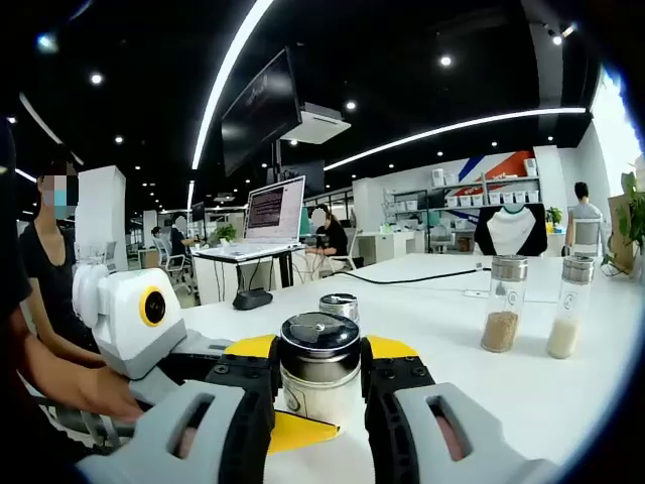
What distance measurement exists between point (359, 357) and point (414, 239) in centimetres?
405.3

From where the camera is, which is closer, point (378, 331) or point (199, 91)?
point (378, 331)

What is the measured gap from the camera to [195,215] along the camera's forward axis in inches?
148.66

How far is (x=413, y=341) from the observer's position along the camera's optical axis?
265 millimetres

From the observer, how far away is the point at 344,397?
0.310ft

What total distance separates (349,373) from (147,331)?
0.422 ft

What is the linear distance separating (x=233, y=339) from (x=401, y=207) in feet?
18.318

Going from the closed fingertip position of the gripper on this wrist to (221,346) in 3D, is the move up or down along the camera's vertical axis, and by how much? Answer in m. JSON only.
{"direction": "down", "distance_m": 0.031}

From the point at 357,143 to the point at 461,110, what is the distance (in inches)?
94.92

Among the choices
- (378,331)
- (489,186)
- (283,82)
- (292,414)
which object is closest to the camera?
(292,414)

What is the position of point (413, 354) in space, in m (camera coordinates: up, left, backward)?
(-0.050, -0.041, -0.079)

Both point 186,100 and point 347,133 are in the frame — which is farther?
point 347,133

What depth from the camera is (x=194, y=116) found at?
2512mm

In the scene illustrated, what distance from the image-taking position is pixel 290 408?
9.8cm

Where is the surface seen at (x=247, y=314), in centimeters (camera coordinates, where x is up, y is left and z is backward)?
(-15.5, 15.6, -41.8)

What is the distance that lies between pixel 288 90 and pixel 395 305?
67.7cm

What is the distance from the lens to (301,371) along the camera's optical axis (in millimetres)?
93

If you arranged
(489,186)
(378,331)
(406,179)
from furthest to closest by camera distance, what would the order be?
1. (406,179)
2. (489,186)
3. (378,331)

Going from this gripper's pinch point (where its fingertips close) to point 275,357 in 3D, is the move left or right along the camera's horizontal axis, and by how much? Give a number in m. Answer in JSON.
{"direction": "left", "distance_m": 0.034}

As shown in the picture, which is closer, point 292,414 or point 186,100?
point 292,414

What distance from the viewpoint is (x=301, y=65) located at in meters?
1.929

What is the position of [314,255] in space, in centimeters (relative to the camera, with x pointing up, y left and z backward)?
(-15.4, 6.2, -234.7)

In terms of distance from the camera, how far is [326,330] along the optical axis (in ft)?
0.349

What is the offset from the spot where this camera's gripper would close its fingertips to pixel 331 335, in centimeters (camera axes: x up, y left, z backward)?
(0.7, 0.6, 2.6)

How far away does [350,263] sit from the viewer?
8.273 ft

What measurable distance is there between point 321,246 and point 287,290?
192.6cm

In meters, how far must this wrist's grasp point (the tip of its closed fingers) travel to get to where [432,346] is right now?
0.203
